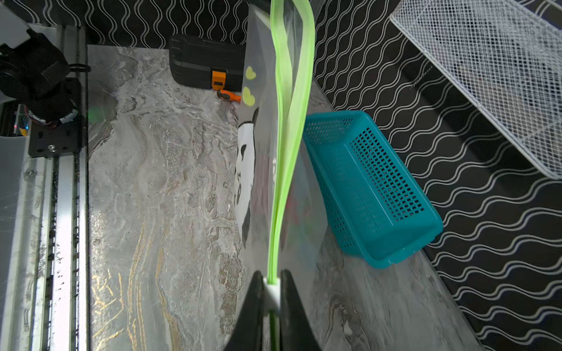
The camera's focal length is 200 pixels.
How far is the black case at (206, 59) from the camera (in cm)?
56.3
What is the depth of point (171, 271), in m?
0.348
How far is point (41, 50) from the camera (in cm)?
31.3
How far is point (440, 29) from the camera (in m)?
0.353
